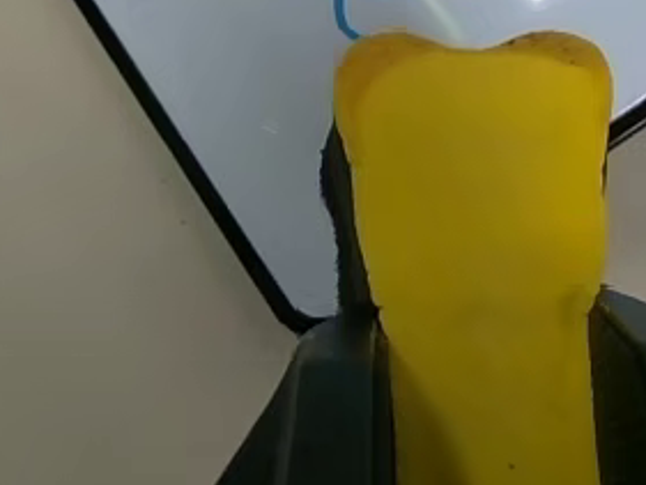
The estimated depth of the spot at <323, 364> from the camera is 3.2in.
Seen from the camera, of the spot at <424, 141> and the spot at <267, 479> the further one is the spot at <424, 141>.
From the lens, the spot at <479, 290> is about 3.6in away.
